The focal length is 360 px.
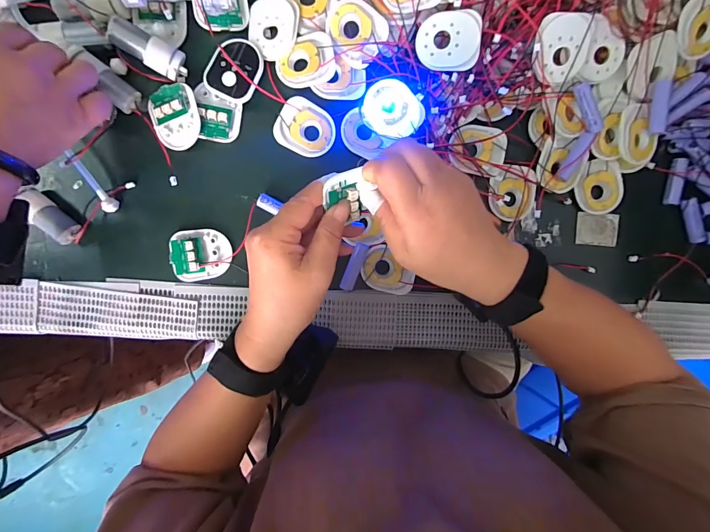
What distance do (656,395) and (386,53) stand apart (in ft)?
1.19

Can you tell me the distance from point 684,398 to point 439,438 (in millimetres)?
176

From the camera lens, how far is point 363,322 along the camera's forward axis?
37.4 cm

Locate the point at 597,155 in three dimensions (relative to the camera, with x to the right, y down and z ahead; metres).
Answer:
(0.249, -0.113, 0.367)

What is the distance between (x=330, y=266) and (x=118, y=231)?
0.24 metres

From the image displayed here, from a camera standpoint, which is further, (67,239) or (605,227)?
(605,227)

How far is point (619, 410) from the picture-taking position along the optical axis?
0.27 metres

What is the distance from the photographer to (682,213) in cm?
38.5

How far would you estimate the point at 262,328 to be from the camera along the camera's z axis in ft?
0.85

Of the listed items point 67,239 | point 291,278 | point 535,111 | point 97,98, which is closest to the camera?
point 291,278

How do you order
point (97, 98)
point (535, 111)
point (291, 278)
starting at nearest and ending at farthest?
point (291, 278) < point (97, 98) < point (535, 111)

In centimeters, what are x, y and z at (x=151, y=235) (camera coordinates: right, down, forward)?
(-20.2, -3.1, 35.3)

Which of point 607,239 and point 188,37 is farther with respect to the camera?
point 607,239

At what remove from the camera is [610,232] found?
1.268ft

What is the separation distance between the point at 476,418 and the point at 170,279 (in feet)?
1.04

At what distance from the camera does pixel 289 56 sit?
1.136 ft

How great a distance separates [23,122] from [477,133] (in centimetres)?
37.3

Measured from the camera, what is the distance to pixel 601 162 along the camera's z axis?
0.38 meters

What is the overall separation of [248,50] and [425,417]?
0.37m

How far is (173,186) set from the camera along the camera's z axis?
34.6 centimetres

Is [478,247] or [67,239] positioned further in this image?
[67,239]

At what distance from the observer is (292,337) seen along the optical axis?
264mm

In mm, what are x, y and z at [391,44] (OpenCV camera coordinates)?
(34, -212, 342)
